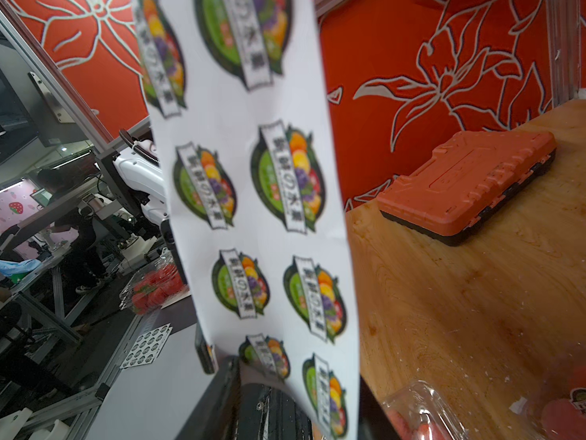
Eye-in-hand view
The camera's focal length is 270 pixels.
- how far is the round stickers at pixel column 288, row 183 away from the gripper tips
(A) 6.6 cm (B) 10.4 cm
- (A) 6.6 cm
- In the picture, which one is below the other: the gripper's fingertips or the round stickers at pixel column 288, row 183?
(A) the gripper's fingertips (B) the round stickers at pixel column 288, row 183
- (A) the gripper's fingertips
